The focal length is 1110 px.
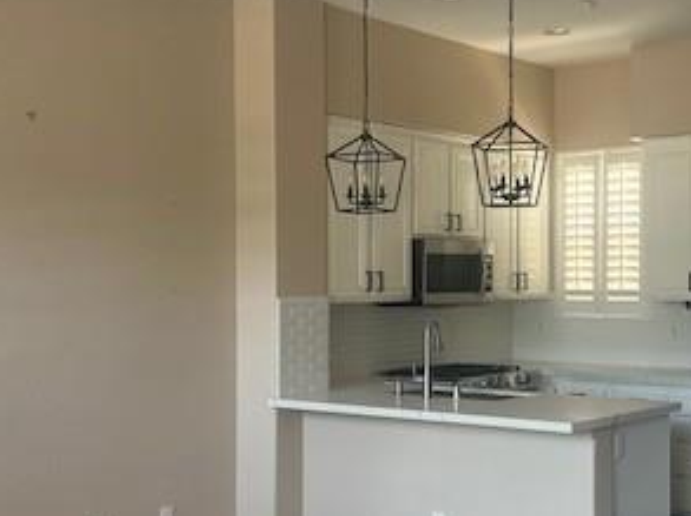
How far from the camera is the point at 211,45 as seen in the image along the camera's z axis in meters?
5.65

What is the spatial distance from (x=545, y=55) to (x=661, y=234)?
55.2 inches

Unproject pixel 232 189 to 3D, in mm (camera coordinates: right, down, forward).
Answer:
(-571, -347, 5730)

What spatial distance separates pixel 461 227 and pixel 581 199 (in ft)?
3.60

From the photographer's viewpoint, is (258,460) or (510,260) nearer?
(258,460)

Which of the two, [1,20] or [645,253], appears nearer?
[1,20]

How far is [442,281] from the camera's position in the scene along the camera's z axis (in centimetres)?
650

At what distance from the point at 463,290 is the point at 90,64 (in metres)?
2.63

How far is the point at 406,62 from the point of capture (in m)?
6.43

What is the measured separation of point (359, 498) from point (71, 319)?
5.39ft

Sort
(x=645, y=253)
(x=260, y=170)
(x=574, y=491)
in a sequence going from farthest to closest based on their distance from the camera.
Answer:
(x=645, y=253)
(x=260, y=170)
(x=574, y=491)

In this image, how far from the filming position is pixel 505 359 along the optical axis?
7686 millimetres

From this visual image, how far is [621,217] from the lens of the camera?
7.15m

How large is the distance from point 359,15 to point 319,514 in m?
2.69

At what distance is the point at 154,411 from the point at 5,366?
81 cm

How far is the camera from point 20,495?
191 inches

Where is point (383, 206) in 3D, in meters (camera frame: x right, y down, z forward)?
(0.21, -0.29, 6.17)

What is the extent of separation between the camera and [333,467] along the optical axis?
5.61 m

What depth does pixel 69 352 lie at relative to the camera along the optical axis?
504 cm

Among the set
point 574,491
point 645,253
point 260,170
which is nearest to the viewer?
point 574,491

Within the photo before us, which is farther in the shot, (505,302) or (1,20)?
(505,302)

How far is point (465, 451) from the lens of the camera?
16.7ft

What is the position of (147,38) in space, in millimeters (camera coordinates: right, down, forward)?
(-929, -1036, 5366)
